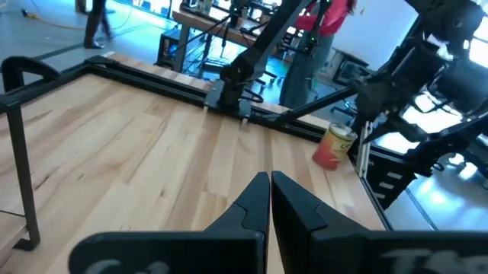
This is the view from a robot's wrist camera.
Give me the longest visible dimension of the orange-printed can. Use cm. Roughly is fine.
Answer:
11 centimeters
Does a 10 centimeters opening suffice to grasp the orange-printed can across its width? True or false?
Answer:
true
Depth to the orange-printed can, please. Use cm. Roughly is fine.
Answer:
56 centimeters
